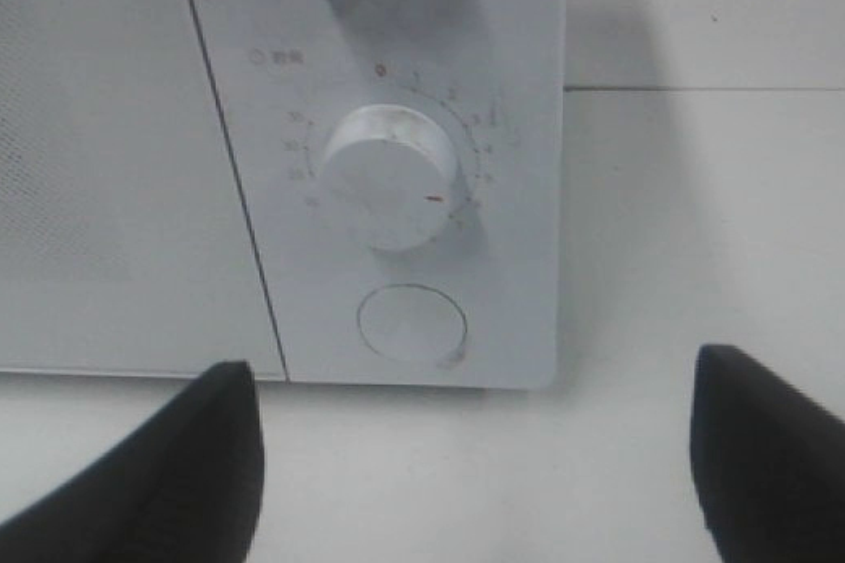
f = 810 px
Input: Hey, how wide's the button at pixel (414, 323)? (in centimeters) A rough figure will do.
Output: 3 centimeters
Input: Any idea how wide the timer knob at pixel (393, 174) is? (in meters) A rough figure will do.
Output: 0.03 meters
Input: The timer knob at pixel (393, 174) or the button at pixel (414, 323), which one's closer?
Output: the timer knob
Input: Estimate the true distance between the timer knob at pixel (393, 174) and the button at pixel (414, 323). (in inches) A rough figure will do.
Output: 3 inches
